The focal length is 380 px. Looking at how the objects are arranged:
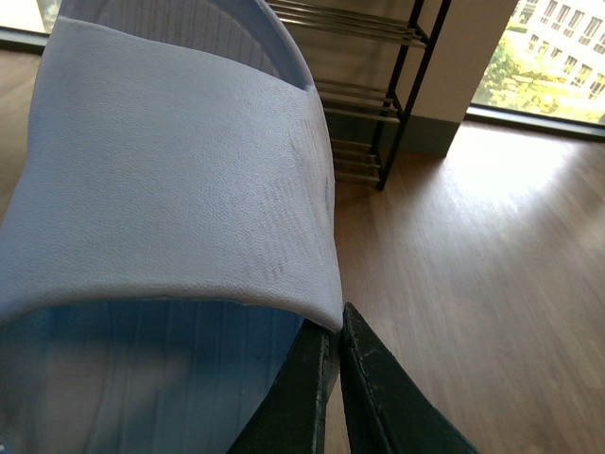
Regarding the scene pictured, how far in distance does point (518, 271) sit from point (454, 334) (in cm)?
26.4

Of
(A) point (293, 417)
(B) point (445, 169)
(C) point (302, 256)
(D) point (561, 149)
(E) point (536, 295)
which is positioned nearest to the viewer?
(A) point (293, 417)

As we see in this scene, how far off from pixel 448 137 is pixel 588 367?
2.212 ft

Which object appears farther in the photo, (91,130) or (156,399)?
(156,399)

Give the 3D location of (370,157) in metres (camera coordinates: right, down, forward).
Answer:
(0.183, -0.201, 1.025)

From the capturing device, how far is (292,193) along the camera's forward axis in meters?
0.088

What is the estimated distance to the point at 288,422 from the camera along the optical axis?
0.198ft

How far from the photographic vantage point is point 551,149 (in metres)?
1.325

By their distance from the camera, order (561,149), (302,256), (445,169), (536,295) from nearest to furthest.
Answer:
(302,256)
(536,295)
(445,169)
(561,149)

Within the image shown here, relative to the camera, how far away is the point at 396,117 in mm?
902

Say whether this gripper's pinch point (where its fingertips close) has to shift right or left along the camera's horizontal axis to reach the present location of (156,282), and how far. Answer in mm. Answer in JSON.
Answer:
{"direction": "left", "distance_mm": 33}

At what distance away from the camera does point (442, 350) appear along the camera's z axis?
2.085 ft

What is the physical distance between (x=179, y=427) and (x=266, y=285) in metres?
0.071

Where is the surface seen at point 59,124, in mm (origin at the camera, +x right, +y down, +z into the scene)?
(-53, -23, 81)

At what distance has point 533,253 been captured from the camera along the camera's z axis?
86.7 centimetres

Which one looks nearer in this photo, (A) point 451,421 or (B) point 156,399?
(B) point 156,399

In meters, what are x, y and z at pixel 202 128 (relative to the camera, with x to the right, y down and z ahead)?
(-0.023, -0.023, 0.085)

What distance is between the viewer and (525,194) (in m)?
1.058

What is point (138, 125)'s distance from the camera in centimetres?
8.1

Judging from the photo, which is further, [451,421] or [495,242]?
[495,242]

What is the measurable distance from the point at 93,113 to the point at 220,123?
0.027 m

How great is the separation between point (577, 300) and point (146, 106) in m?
0.937

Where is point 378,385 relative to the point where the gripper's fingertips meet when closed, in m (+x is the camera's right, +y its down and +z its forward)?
(0.006, 0.006, -0.032)

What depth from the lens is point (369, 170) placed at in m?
0.982

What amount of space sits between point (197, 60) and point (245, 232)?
0.052 m

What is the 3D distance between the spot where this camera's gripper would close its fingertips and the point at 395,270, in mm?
681

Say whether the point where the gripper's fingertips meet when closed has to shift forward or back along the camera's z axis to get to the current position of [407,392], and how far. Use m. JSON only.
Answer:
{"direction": "back", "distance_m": 0.033}
